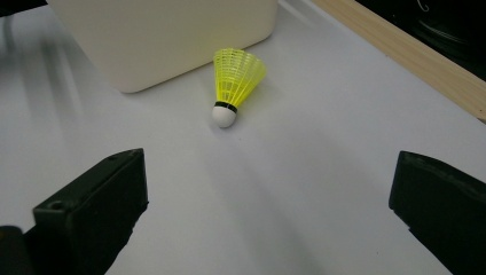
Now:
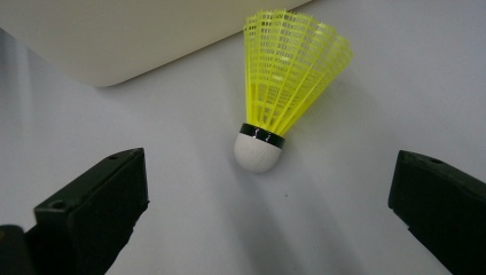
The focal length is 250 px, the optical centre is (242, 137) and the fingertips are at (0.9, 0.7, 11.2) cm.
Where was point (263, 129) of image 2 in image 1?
[225, 102]
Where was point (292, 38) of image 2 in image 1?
[236, 60]
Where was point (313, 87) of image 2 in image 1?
[248, 82]
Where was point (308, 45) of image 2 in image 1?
[244, 62]
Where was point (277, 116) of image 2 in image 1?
[232, 95]
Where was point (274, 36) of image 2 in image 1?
[228, 59]
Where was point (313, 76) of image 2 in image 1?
[247, 76]
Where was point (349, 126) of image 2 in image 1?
[270, 105]
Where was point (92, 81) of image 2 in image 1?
[123, 87]
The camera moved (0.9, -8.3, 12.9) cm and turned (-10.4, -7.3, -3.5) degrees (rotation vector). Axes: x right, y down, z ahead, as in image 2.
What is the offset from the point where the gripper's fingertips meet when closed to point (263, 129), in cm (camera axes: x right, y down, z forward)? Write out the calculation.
In image 1: (225, 102)
Lens distortion: small
Corrected for the turn = (225, 102) rotated by (10.4, 7.3, 3.5) degrees = (261, 54)
Parallax in y = 54 − 129 = -75 px
Pixels from centre = 54 − 137 = -83 px
Depth = (focal length × move down − pixels from centre × move ahead) ÷ parallax = (250 × (-8.3) − (-83) × 12.9) ÷ (-75) = (-2075 − (-1070.7)) ÷ (-75) = -1004.3 ÷ (-75) = 13.4 cm
Right of the camera = (x − centre x) × depth ÷ focal length = (263 − 242) × 13.4 ÷ 250 = 1.1 cm
Down from the camera = (y − centre y) × depth ÷ focal length = (129 − 137) × 13.4 ÷ 250 = -0.4 cm
From the fingertips = (right, down, depth) − fingertips = (1.1, -0.4, 13.4) − (0.9, 0.7, 11.2) = (0.2, -1.1, 2.2) cm
Would closing now pinch that exact spot? no
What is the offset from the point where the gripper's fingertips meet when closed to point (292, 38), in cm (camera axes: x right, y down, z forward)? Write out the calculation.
In image 1: (236, 60)
Lens distortion: small
Corrected for the turn = (236, 60) rotated by (10.4, 7.3, 3.5) degrees = (275, 7)
Parallax in y = 7 − 38 = -31 px
Pixels from centre = 7 − 137 = -130 px
Depth = (focal length × move down − pixels from centre × move ahead) ÷ parallax = (250 × (-8.3) − (-130) × 12.9) ÷ (-31) = (-2075 − (-1677)) ÷ (-31) = -398 ÷ (-31) = 12.8 cm
Right of the camera = (x − centre x) × depth ÷ focal length = (292 − 242) × 12.8 ÷ 250 = 2.6 cm
Down from the camera = (y − centre y) × depth ÷ focal length = (38 − 137) × 12.8 ÷ 250 = -5.1 cm
From the fingertips = (right, down, depth) − fingertips = (2.6, -5.1, 12.8) − (0.9, 0.7, 11.2) = (1.7, -5.8, 1.6) cm
Would closing now pinch that exact spot? no
